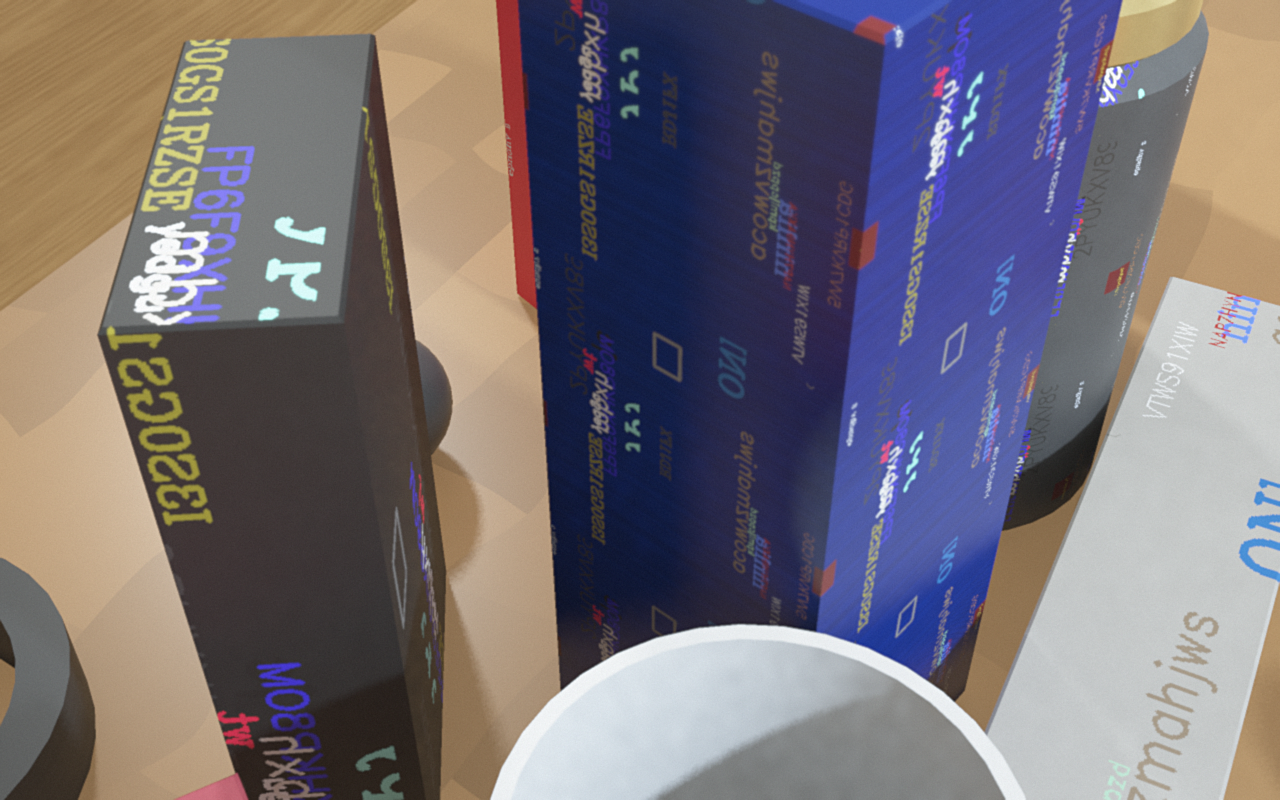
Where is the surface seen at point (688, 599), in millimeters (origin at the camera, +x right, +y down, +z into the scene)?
(9, 38, 288)

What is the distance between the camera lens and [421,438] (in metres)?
0.340

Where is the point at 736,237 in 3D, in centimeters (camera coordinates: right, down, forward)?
(1.4, -2.4, 22.6)

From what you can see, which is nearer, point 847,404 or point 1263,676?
point 847,404

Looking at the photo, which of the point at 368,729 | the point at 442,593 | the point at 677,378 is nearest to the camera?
the point at 677,378

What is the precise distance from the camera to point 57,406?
1.439 ft

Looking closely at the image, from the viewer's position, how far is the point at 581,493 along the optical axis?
0.294 m

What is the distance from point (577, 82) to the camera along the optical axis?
0.232 metres

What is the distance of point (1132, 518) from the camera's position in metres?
0.353

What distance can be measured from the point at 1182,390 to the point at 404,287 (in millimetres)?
199

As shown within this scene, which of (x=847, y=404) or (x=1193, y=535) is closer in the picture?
(x=847, y=404)

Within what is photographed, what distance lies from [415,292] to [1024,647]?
0.232m

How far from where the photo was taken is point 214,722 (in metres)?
0.357

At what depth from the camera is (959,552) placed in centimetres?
30.9

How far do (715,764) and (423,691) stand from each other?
0.067 metres

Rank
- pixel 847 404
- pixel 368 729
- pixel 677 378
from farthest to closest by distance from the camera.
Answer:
pixel 368 729 → pixel 677 378 → pixel 847 404

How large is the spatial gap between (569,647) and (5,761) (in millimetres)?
121

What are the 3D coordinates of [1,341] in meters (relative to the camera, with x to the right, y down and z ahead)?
(-0.193, -0.018, 0.460)

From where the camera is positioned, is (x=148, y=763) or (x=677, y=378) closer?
(x=677, y=378)

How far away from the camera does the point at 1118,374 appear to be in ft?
1.468

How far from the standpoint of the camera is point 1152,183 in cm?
33.4

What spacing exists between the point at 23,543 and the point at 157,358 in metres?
0.199

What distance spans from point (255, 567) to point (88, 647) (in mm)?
138
